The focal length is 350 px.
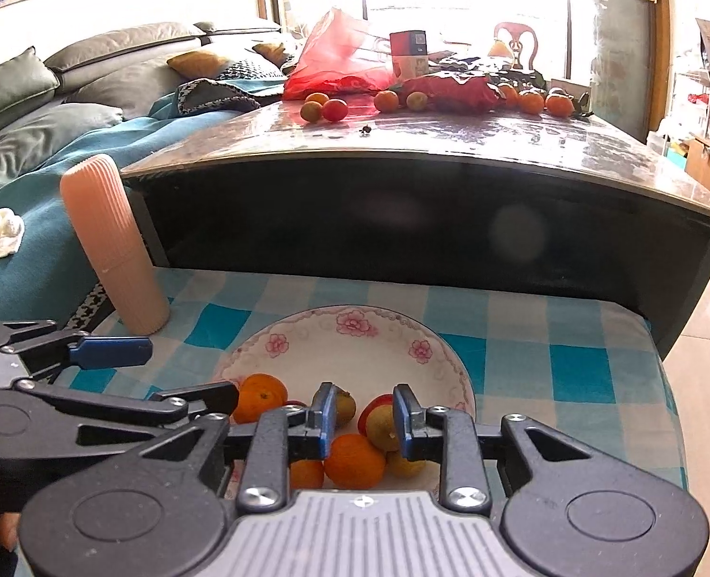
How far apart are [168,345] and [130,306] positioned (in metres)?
0.054

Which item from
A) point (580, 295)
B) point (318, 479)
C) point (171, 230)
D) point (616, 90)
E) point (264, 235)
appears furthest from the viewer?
point (616, 90)

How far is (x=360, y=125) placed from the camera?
327 mm

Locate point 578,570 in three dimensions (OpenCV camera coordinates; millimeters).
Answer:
(33, 40, 31)

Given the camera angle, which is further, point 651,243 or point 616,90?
point 616,90

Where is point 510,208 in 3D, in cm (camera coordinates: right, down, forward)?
(11.7, -6.2, 24.7)

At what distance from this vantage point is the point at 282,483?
2.35 inches

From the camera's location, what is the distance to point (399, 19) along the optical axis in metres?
2.437

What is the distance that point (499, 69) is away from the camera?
59.3 centimetres

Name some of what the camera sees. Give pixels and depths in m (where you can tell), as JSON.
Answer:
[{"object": "ribbed peach cylinder", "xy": [111, 247], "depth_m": 0.251}, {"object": "teal sofa", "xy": [53, 136]}, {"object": "dark glossy table", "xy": [431, 136], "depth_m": 0.270}, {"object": "white flowered plate", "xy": [361, 341], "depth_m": 0.268}]

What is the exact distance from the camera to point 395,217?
0.928 ft

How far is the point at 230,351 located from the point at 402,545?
0.276 m

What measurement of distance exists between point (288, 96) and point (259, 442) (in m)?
0.721

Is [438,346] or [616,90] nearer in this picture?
[438,346]

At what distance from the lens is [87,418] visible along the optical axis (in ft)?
0.289

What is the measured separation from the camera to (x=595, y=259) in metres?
0.250

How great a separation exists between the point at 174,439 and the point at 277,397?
145 millimetres

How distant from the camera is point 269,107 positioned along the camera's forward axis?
58.0 centimetres
